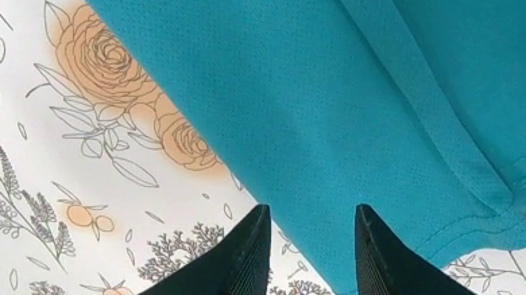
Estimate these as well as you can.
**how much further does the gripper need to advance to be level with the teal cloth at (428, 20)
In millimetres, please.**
59 millimetres

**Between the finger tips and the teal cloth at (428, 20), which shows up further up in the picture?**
the teal cloth at (428, 20)

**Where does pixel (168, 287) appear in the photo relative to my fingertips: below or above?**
below

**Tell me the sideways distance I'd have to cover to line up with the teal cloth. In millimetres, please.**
37 millimetres right

